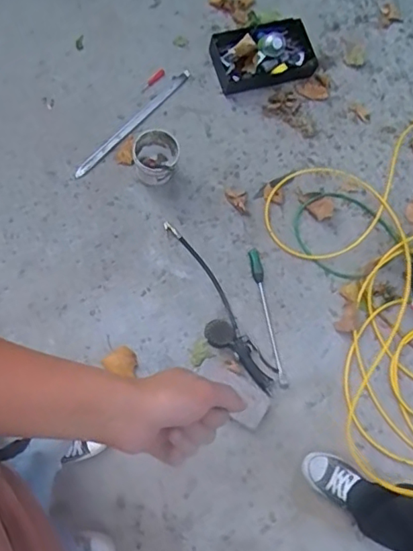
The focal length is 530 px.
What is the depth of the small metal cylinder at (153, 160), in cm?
141.5
